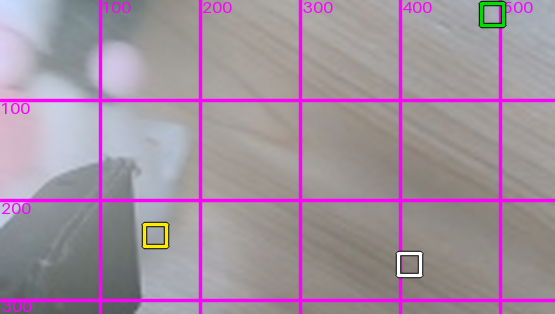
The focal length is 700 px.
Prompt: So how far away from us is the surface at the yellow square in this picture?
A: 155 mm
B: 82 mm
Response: A

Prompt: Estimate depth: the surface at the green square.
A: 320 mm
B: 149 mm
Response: B

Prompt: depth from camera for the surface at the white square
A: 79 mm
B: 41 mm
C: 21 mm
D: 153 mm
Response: D

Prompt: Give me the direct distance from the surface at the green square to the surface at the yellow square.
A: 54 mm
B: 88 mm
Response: B

